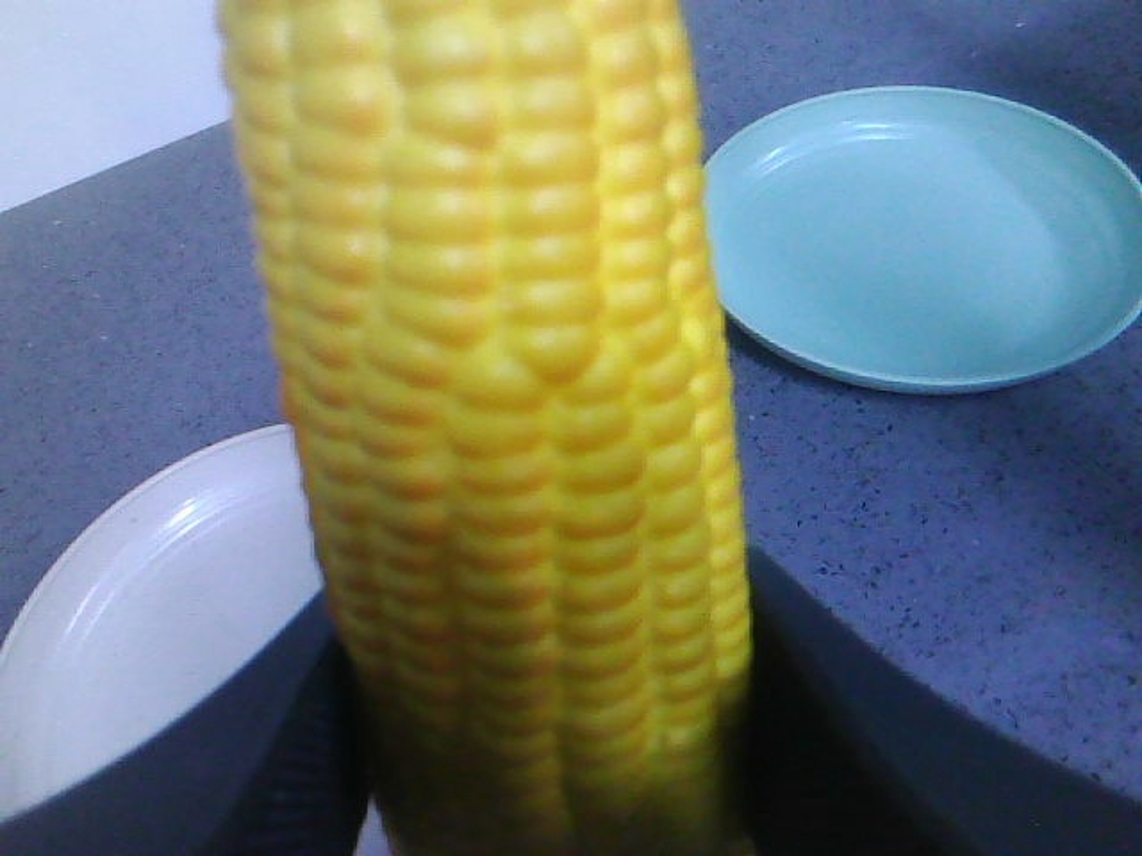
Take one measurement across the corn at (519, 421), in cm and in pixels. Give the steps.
Physical span ≈ 4.2 cm
Edges: (298, 448), (729, 396)
Span in pixels = √((729 - 298)² + (448 - 396)²) = 434 px
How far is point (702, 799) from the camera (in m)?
0.092
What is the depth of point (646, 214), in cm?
7.3
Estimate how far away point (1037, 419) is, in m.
0.342
